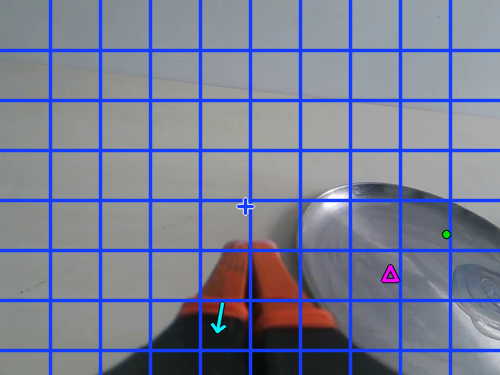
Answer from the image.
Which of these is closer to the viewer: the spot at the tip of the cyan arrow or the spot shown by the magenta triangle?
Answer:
The spot at the tip of the cyan arrow.
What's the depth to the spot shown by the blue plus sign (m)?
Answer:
0.414 m.
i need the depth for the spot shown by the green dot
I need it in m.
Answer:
0.424 m.
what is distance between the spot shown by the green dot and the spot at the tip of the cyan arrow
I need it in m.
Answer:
0.419 m.
